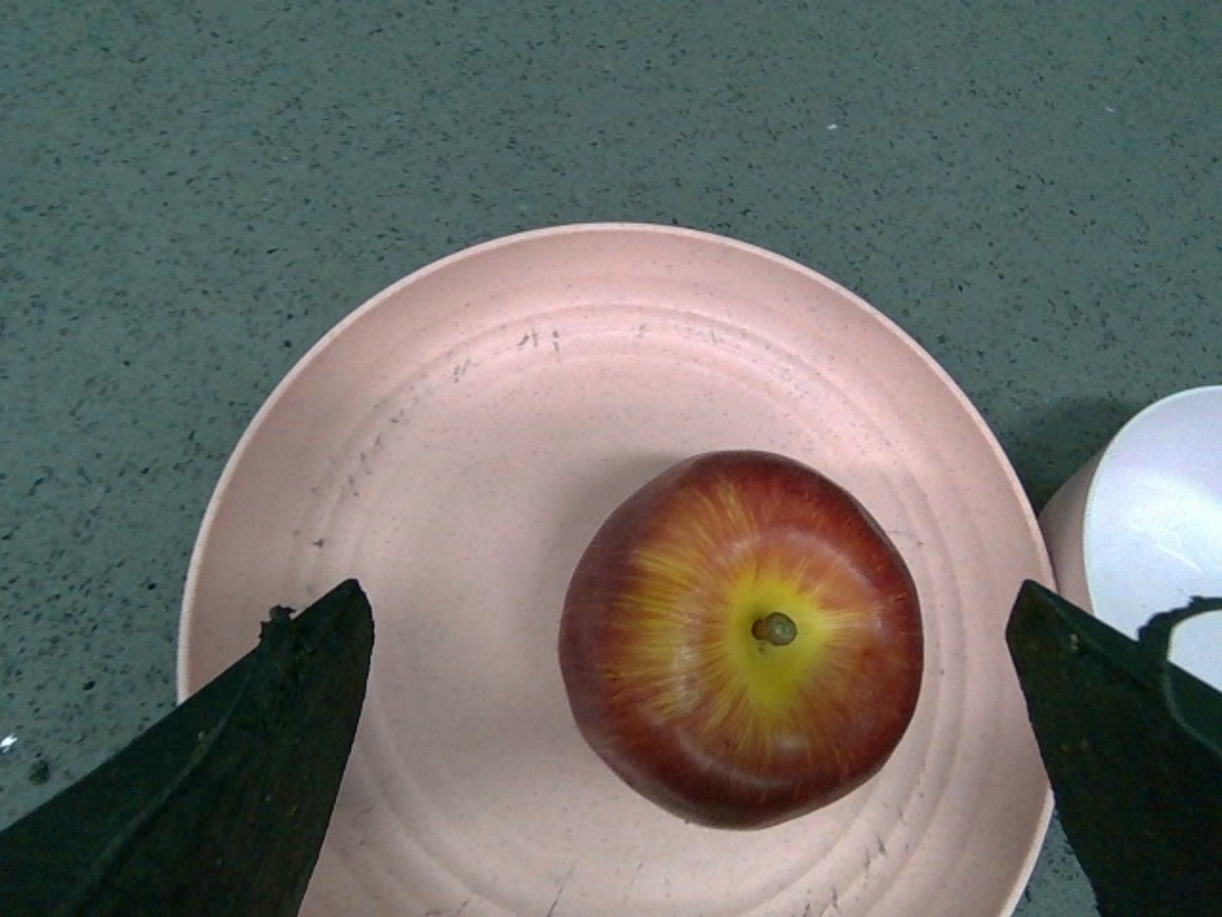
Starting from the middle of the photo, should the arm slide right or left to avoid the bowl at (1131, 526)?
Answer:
left
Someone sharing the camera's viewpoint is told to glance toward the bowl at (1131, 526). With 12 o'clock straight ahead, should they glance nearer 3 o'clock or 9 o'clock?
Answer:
3 o'clock
